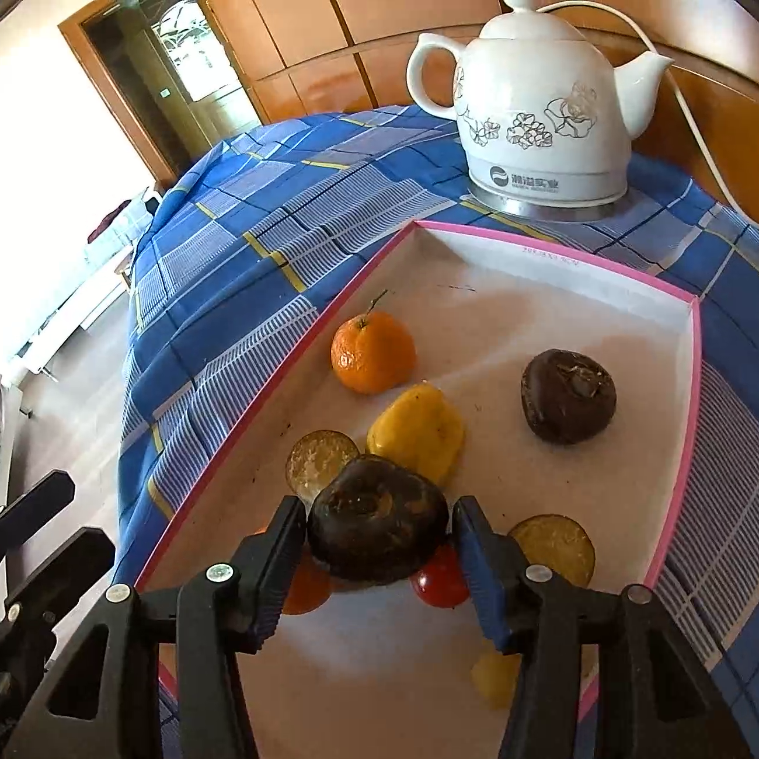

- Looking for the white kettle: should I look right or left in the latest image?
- Right
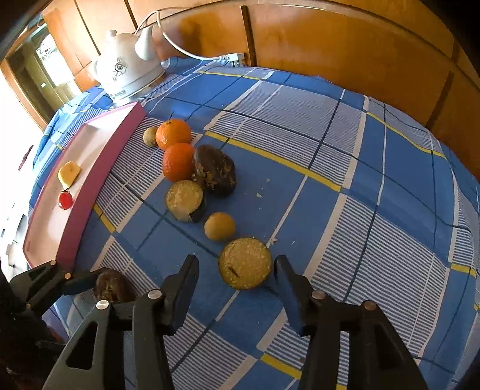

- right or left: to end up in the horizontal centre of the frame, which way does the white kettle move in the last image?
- Right
